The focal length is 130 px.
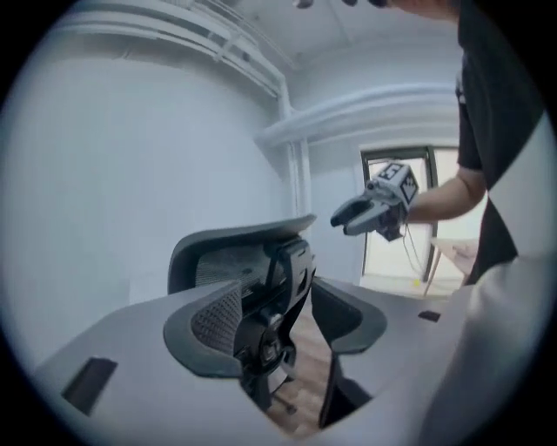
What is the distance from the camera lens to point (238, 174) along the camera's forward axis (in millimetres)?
1276

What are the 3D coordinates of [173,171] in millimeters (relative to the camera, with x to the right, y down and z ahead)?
(-811, -393, 818)

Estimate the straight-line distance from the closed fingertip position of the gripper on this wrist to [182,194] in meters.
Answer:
1.121

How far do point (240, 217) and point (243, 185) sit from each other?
1.095 feet

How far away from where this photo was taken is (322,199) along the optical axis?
1.581 m

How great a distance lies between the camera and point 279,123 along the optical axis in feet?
4.046

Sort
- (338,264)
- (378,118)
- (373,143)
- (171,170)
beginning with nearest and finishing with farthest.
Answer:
(171,170) → (378,118) → (373,143) → (338,264)

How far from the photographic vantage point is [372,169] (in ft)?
4.653

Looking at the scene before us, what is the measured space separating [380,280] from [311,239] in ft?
3.798

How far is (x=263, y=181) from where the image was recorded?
153.8 centimetres

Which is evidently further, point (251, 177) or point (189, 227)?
point (251, 177)

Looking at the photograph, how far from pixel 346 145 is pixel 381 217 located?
1.542 m

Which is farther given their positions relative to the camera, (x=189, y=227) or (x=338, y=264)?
(x=338, y=264)

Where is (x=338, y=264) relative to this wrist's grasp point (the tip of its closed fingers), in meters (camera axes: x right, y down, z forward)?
(0.784, 0.506, 1.487)

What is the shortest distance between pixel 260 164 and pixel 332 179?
0.880 m

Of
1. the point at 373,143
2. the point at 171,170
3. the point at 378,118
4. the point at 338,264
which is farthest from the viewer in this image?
the point at 338,264

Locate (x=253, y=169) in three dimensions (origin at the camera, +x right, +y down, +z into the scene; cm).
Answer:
(-28.5, -60.0, 142.3)

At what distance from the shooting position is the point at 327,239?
5.304 feet

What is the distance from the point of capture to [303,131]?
1.275m

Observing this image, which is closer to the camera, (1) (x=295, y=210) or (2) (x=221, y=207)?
(2) (x=221, y=207)

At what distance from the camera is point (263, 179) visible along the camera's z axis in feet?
5.044

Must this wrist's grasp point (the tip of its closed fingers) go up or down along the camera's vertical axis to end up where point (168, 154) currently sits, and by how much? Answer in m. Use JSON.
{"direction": "up", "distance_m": 0.572}

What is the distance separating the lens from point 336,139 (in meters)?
1.372

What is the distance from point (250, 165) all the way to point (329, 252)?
144.6cm

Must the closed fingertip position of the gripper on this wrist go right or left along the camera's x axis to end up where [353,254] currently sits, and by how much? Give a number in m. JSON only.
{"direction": "right", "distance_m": 0.930}

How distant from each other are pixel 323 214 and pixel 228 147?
1325mm

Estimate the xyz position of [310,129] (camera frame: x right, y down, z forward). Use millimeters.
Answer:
(339, -1000, 1225)
